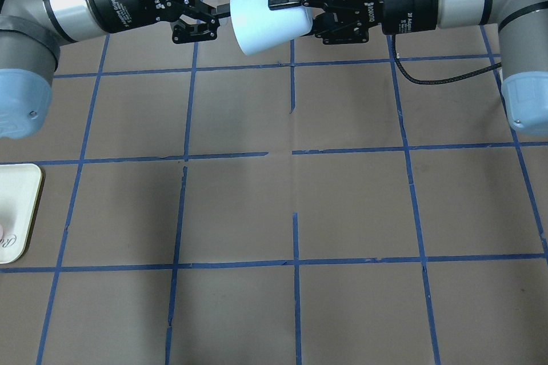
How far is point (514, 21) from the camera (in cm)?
38.1
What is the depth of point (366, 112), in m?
0.92
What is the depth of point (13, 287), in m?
0.80
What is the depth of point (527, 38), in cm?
36.9
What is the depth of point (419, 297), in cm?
74.8
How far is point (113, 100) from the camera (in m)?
0.98
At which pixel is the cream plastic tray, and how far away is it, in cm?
(10, 191), 87.8 cm
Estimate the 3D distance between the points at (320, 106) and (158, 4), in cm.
51.2
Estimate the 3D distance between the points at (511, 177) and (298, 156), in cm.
45.0
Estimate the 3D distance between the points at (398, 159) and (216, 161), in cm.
39.9
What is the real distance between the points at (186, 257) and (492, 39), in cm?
88.3
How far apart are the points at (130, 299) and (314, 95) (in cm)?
58.8
